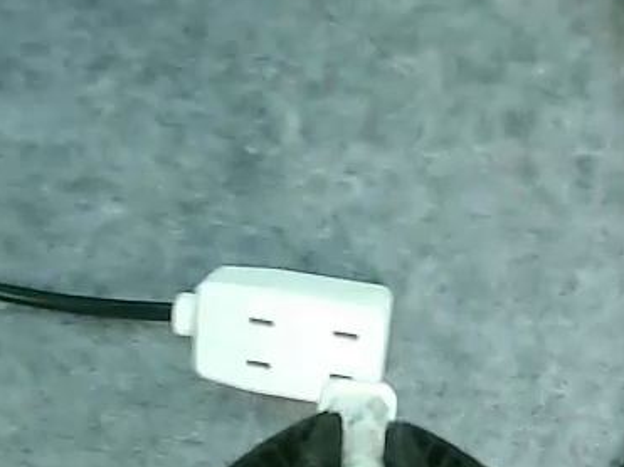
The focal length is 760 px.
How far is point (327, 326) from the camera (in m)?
0.19
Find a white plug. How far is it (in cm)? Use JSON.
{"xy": [280, 333], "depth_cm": 19.2}
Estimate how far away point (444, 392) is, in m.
0.21
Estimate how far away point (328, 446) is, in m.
0.12
